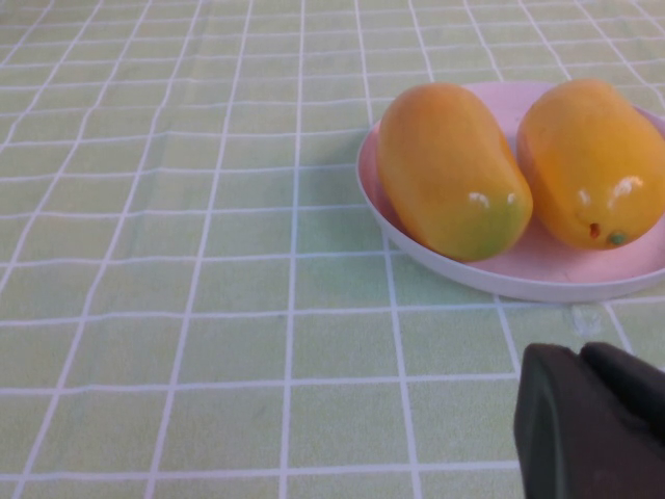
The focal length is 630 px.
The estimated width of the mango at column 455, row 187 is 2.4 in.
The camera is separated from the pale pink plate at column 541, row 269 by 11.9 in.
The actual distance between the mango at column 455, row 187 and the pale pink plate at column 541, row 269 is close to 2.6 in.
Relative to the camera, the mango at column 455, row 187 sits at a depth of 10.7 in.
